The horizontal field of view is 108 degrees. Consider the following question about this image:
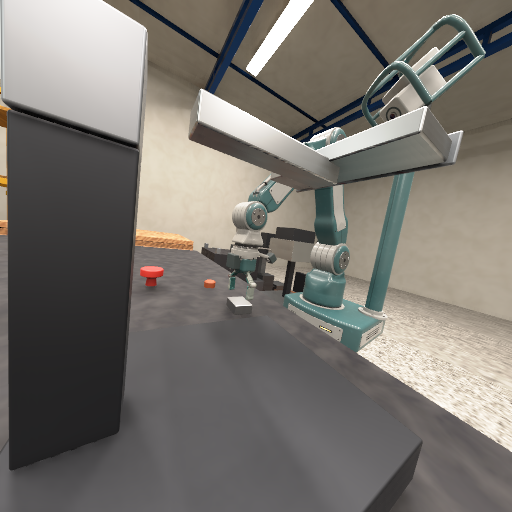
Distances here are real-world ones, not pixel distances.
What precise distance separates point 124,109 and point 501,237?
7.16 m

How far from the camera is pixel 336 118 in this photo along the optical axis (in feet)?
16.82

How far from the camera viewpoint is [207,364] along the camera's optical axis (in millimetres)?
205

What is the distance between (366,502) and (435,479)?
13.1 cm

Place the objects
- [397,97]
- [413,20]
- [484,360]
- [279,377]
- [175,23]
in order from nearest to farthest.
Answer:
[279,377], [397,97], [484,360], [413,20], [175,23]

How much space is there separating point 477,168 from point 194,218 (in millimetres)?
7513

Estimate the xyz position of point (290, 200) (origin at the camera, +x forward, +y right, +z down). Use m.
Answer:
(6.854, 1.294, -2.081)

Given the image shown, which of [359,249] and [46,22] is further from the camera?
[359,249]

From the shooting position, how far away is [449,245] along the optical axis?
498.8 cm

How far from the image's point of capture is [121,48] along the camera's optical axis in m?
0.09

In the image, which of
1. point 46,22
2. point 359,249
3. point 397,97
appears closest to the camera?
point 46,22

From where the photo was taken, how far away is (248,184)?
5893 millimetres

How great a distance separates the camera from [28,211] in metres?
0.09

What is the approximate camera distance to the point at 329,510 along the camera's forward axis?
10.6 centimetres

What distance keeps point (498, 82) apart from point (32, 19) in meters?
6.67

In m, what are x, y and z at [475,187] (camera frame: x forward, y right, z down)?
(4.661, 5.597, -1.747)

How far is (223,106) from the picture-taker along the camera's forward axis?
127mm

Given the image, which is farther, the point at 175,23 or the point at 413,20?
the point at 175,23

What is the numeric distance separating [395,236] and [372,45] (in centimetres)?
465.6

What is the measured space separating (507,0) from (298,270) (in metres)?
6.10

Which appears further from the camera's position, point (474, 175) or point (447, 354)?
point (474, 175)

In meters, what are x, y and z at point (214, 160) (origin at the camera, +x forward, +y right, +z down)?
(5.240, -1.190, -2.738)

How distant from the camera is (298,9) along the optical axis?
8.858 feet
